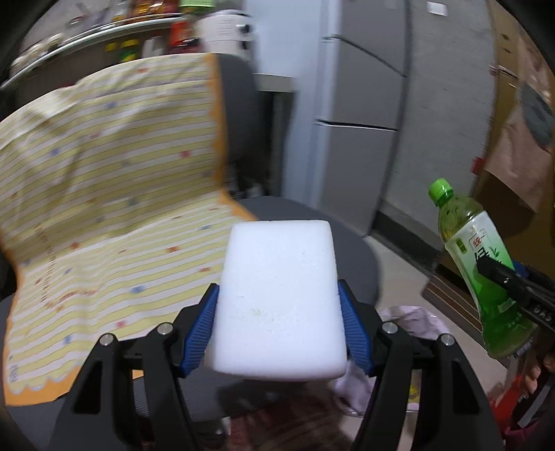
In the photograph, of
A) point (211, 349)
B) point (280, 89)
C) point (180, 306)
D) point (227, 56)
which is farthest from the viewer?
point (280, 89)

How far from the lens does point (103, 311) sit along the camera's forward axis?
0.196 m

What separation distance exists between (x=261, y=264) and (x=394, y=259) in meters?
1.087

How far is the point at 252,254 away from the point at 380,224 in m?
1.177

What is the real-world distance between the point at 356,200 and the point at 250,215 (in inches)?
22.95

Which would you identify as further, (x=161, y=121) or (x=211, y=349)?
(x=161, y=121)

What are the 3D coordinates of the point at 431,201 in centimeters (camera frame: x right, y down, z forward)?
(75.7, -16.0, 84.1)

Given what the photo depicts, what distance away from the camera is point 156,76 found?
284 mm

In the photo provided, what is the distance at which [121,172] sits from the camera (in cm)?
30.8

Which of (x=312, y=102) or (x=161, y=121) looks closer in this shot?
(x=161, y=121)

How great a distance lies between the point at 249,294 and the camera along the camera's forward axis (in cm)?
10.9

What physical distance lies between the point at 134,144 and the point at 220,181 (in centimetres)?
21.6

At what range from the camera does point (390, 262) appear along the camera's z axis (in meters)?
0.989

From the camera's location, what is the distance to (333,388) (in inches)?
16.96

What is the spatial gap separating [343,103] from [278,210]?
1.279 ft

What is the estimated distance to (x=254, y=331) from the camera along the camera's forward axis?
0.310 ft

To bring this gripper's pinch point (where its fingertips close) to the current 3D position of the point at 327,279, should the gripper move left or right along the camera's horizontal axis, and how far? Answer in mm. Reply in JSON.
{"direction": "right", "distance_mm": 28}

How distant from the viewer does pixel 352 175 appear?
726 mm

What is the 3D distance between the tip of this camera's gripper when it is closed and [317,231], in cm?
4.6

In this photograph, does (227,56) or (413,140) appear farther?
(413,140)

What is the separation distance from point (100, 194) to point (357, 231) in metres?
1.043

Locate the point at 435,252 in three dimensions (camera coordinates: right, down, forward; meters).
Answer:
(0.824, 0.092, 0.891)

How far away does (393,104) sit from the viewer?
670 mm

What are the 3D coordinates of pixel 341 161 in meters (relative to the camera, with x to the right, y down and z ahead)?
(0.209, -0.237, 0.644)

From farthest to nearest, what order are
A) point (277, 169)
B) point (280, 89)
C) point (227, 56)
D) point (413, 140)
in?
point (413, 140)
point (277, 169)
point (280, 89)
point (227, 56)

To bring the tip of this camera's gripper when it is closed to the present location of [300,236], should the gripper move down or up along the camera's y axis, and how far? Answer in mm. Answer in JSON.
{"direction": "up", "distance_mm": 33}

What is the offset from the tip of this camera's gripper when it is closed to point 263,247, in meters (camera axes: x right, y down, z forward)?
(-0.008, -0.027, 0.000)
